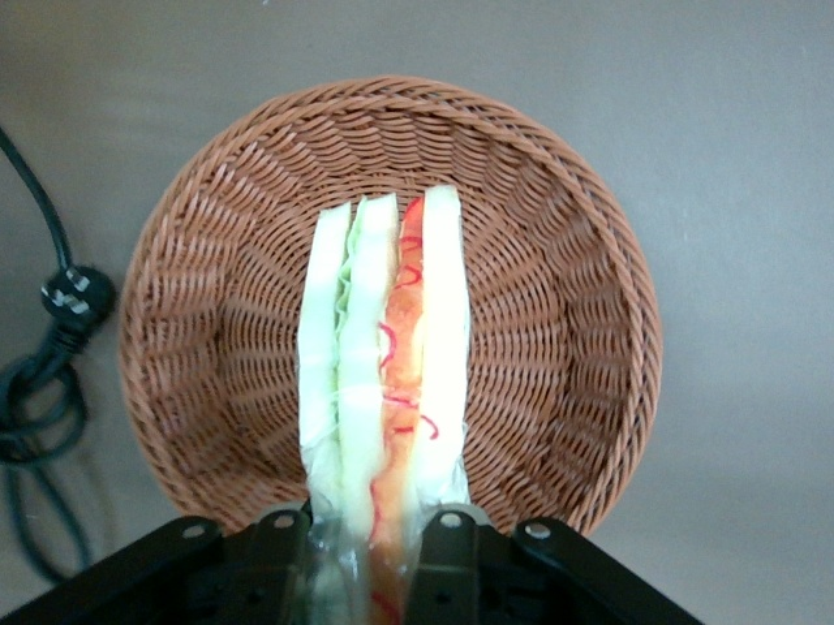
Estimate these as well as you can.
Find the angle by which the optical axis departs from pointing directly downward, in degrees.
7°.
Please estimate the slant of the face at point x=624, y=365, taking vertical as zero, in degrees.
20°.
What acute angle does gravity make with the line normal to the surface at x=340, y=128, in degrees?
58°.
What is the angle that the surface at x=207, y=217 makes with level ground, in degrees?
61°.
